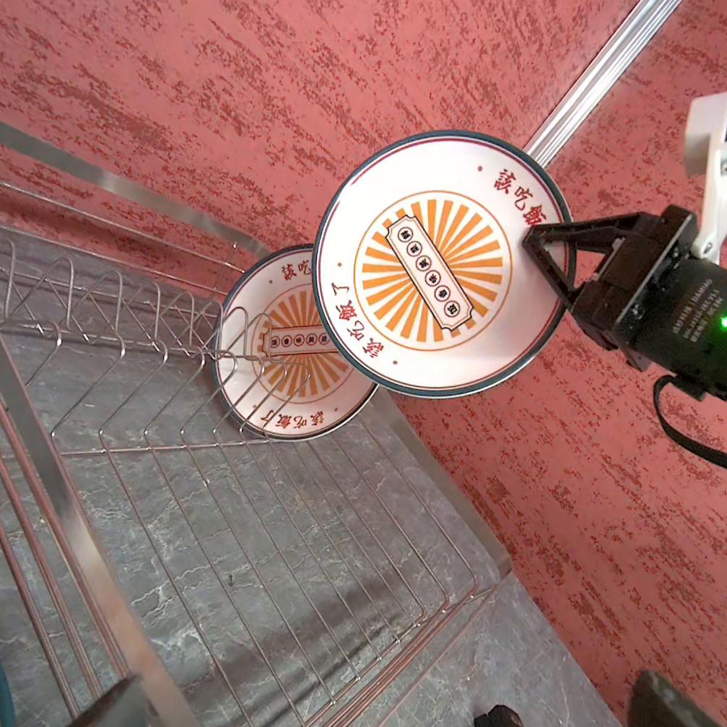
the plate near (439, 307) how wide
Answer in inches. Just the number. 6.2
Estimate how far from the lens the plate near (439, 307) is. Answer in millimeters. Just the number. 344
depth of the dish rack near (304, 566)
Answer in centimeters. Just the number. 40.0
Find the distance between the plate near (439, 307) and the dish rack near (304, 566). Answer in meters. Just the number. 0.220
